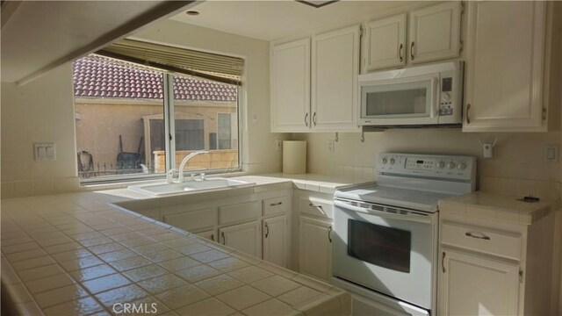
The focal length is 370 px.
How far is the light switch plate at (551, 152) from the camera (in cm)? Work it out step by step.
Edge pixels: (551, 144), (551, 162)
True span ≈ 10.8 cm
Span in pixels = 162 − 144 = 18 px
Distance = focal length × true span ÷ span in pixels = 370 × 10.8 ÷ 18 = 222.0 cm
